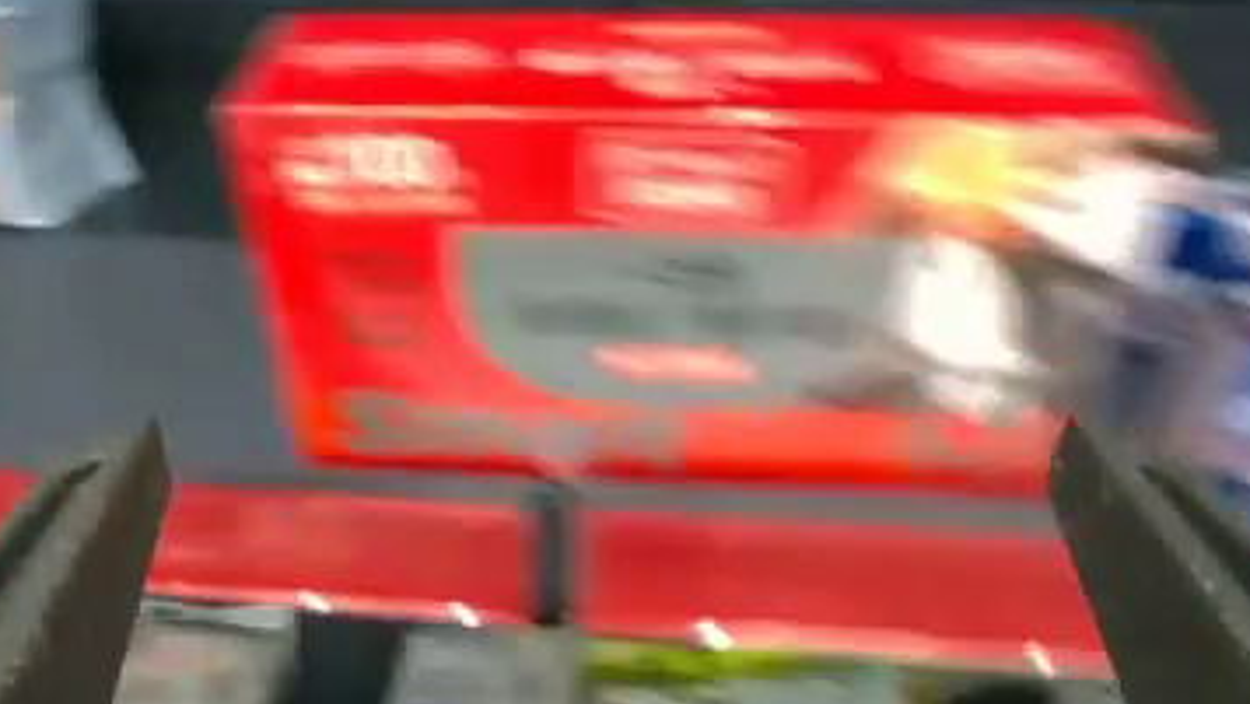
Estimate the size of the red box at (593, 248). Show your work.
Real size ~ 23.3 cm
Edges: (252, 244), (1155, 255)
Size in pixels = sqrt((1155 - 252)**2 + (255 - 244)**2) = 903 px
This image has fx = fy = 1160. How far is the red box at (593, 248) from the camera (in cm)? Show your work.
Depth = focal length * real size / size in pixels = 1160 * 23.3 / 903 = 29.9 cm
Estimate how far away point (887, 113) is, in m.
0.274
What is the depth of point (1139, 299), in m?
0.375
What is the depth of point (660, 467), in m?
0.350
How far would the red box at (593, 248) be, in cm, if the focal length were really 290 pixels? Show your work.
Depth = focal length * real size / size in pixels = 290 * 23.3 / 903 = 7.5 cm
